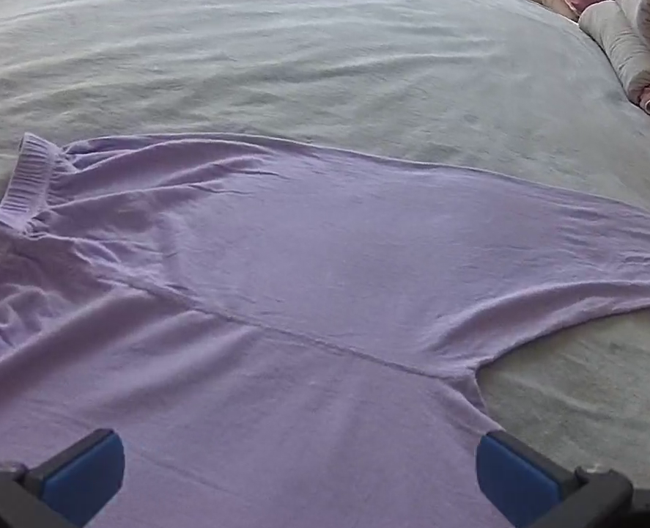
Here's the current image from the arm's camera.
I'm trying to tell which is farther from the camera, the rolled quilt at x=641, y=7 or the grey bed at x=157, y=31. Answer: the rolled quilt
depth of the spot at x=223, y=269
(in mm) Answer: 275 mm
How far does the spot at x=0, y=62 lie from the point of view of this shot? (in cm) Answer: 38.1 cm
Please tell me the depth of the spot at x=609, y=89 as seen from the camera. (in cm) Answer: 82.4 cm
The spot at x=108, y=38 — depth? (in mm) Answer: 454 mm
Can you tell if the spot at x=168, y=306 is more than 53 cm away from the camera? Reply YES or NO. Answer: NO
